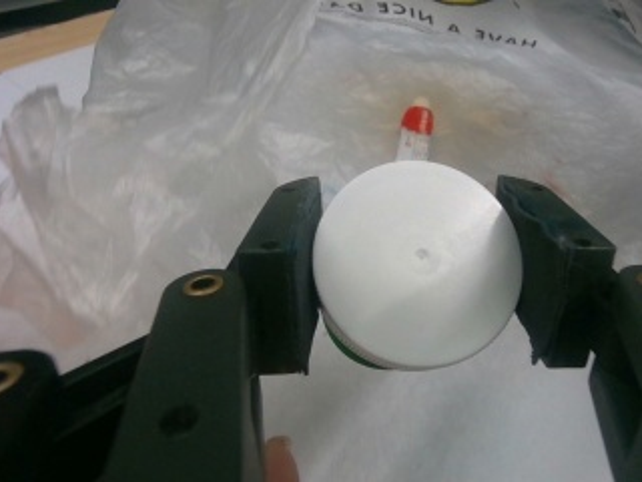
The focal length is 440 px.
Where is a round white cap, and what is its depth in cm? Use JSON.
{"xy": [418, 254], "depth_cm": 9.5}
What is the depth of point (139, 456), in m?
0.046
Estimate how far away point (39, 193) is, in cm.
25.0
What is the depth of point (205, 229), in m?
0.245
